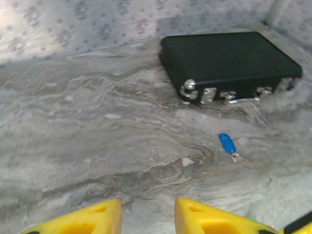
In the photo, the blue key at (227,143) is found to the right of the gripper.
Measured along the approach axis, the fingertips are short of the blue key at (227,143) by 29.7 centimeters.
